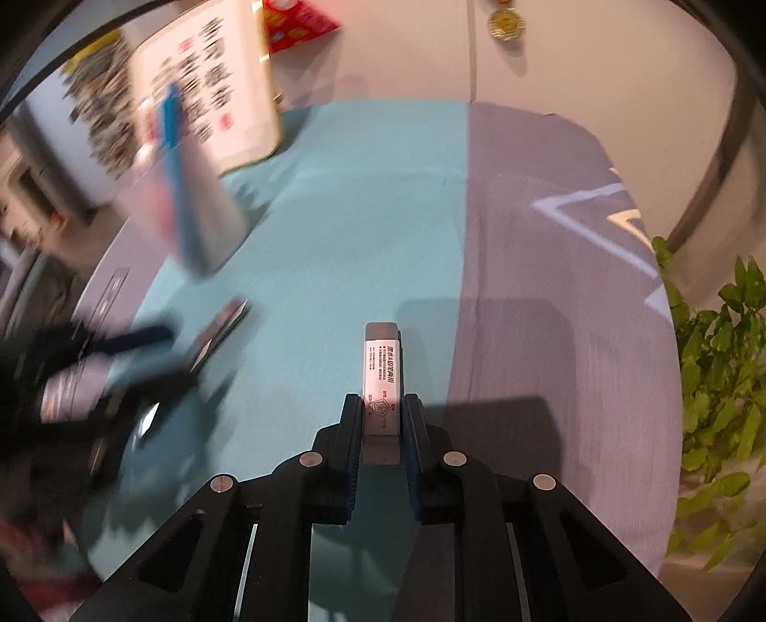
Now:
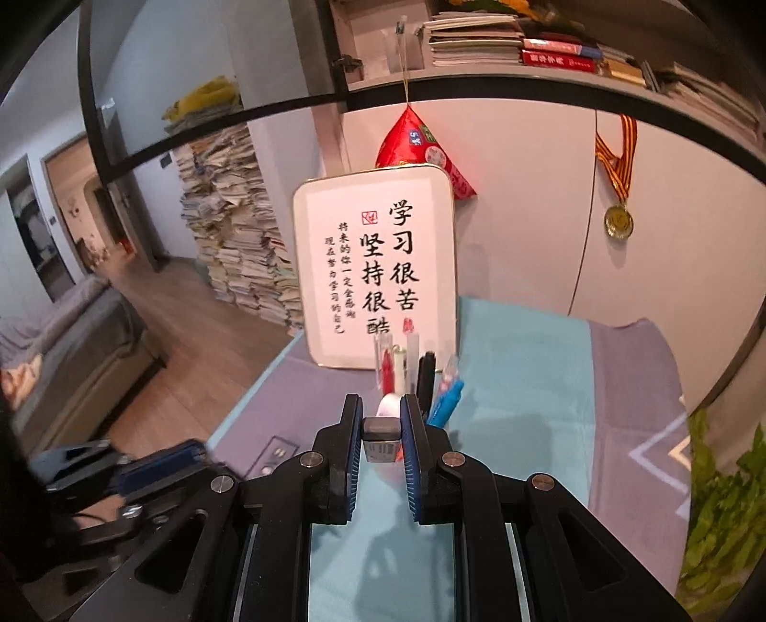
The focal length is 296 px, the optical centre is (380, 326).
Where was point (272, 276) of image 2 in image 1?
hidden
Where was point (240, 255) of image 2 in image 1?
hidden
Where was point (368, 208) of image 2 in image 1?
[184, 39]
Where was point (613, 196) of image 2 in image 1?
[495, 3]
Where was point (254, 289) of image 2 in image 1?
hidden
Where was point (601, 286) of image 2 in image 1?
[503, 98]
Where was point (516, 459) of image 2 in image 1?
[335, 213]
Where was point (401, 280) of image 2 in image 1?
[212, 84]
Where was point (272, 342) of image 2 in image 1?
hidden
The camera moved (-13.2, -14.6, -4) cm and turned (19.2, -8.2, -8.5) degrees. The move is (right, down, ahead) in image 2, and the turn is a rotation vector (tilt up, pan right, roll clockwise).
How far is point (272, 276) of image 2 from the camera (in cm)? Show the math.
Match in image 1: hidden, so can't triangulate
Depth: about 114.0 cm
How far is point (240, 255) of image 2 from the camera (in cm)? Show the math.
Match in image 1: hidden, so can't triangulate
Depth: about 118.8 cm
